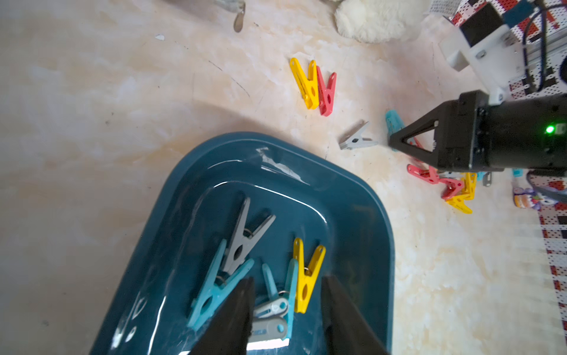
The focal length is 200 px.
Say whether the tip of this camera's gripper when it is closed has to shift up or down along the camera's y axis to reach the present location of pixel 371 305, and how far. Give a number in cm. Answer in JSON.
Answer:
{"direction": "down", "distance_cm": 4.3}

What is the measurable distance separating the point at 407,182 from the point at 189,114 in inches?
11.06

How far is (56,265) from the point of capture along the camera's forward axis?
12.0 centimetres

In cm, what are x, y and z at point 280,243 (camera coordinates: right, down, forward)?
(-0.5, 5.7, 18.0)

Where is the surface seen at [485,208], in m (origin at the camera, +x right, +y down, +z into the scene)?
(0.364, 0.056, 0.363)

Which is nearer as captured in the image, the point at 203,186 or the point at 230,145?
the point at 230,145

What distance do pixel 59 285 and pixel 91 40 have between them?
0.523ft

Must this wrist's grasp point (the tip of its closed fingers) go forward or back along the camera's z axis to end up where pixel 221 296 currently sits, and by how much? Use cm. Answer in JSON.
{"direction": "forward", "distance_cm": 4.8}

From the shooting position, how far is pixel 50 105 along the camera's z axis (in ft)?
0.436

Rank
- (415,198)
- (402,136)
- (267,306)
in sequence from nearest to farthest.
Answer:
(267,306) → (402,136) → (415,198)

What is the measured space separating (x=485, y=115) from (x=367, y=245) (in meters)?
0.152

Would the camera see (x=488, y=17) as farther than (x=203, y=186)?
Yes

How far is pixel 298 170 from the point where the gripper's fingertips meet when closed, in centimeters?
7.7

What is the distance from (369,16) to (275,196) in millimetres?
252

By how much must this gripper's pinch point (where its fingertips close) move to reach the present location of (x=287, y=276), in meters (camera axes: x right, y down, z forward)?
(0.001, 0.033, 0.080)

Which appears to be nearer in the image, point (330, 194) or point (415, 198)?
point (330, 194)

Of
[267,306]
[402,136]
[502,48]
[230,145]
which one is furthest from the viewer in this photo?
[402,136]

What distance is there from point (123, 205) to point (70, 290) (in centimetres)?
5.2

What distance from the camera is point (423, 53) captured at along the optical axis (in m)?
0.373

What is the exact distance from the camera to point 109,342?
7.7cm

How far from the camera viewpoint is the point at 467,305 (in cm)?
28.6

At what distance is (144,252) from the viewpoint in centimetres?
8.7

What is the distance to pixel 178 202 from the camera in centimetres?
11.1

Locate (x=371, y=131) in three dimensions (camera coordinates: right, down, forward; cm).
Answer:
(11.3, -5.5, 26.7)

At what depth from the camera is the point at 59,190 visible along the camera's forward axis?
12.7 cm

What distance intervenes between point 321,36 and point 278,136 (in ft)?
0.501

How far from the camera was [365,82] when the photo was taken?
281mm
